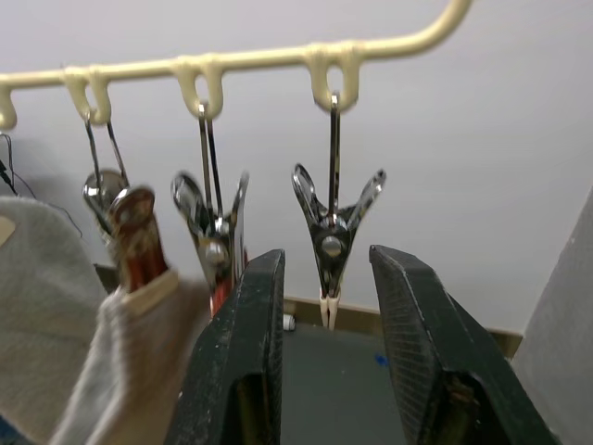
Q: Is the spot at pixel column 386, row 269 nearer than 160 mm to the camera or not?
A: Yes.
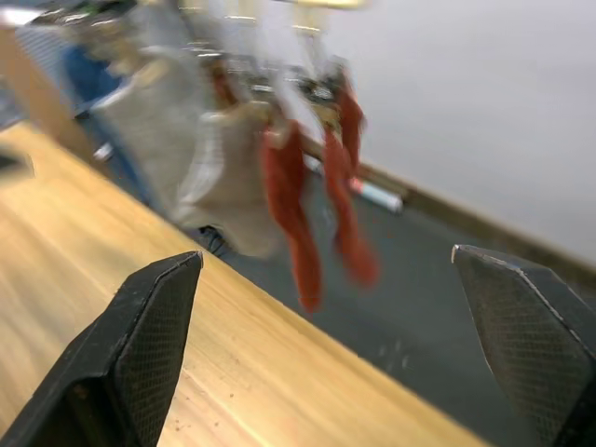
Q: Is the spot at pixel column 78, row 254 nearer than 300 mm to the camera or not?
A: No.
